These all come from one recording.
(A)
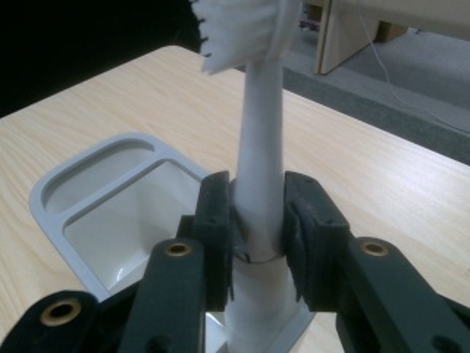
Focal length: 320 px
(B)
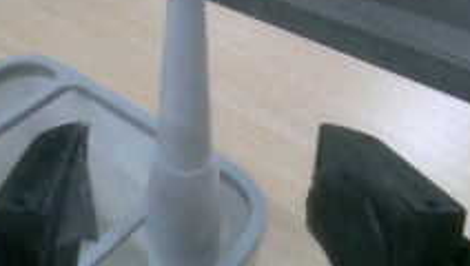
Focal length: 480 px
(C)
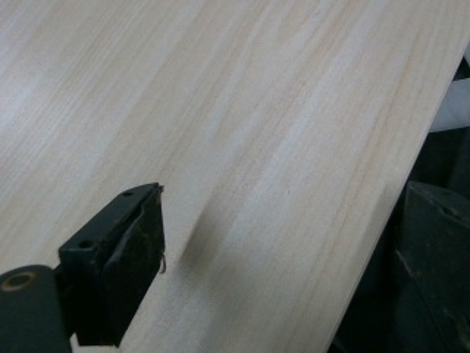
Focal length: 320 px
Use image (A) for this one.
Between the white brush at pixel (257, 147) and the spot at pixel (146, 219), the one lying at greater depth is the spot at pixel (146, 219).
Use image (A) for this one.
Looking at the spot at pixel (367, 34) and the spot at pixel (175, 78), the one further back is the spot at pixel (367, 34).
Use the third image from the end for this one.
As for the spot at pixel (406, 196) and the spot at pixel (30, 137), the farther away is the spot at pixel (30, 137).
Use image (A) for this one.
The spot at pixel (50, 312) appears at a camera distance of 59 mm.
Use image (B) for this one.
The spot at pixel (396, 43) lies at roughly 1884 mm from the camera.
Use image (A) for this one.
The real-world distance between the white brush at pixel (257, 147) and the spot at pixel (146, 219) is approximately 161 mm.
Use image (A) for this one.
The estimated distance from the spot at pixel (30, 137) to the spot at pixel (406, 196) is 430 mm.
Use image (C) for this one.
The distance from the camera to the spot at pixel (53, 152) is 157 mm.
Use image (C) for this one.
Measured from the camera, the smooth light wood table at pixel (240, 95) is 140 mm away.
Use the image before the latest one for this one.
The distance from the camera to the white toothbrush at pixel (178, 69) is 111 mm.
